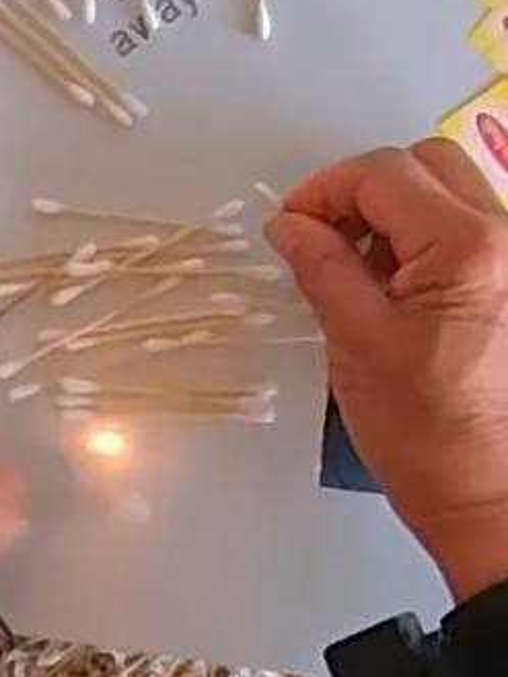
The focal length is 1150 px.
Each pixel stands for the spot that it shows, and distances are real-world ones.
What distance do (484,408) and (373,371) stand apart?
0.108 ft

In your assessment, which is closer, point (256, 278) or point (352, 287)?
point (352, 287)

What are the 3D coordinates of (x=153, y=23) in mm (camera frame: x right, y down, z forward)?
(-35, -109, 399)

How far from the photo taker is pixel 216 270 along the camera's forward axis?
0.392 metres

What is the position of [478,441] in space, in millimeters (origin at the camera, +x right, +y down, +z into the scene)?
(62, 28, 316)

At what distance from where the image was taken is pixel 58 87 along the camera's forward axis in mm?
394

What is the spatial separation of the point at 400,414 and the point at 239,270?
96 mm

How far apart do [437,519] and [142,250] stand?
5.43 inches

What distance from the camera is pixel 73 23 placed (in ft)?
1.304

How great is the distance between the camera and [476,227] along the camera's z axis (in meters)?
0.315

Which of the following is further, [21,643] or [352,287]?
[21,643]

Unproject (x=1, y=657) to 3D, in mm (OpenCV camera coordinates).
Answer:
(-178, 224, 800)

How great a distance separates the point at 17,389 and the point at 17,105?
0.318 feet

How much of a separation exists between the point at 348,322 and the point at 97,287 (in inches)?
3.81

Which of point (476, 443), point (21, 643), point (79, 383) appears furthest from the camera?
point (21, 643)

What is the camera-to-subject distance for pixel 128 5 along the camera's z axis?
1.307 ft

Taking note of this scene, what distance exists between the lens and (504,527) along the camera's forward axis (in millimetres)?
310

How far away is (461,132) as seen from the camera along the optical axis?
396 mm

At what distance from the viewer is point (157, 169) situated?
0.395 meters

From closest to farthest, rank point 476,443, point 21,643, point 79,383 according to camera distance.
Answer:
point 476,443, point 79,383, point 21,643

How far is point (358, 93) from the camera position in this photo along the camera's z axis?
39.8 cm

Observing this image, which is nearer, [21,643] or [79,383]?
[79,383]

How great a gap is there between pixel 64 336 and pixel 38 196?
0.049m
